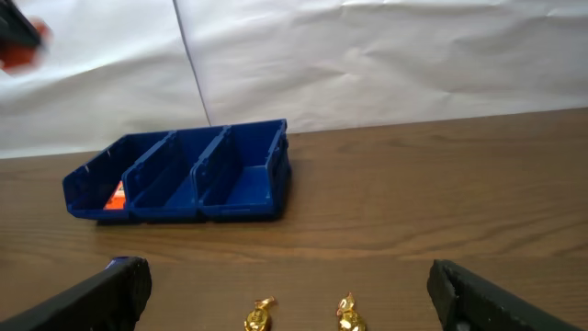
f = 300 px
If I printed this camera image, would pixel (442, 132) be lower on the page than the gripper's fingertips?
no
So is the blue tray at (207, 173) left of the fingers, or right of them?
left
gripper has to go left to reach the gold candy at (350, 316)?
no
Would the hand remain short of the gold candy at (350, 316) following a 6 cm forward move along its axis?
yes
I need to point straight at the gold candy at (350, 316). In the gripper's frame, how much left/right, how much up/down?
5 cm right; 16 cm down
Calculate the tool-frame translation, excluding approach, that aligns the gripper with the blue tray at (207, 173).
12 cm left; 12 cm down
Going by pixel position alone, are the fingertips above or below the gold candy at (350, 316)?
above
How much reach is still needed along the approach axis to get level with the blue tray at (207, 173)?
27 cm
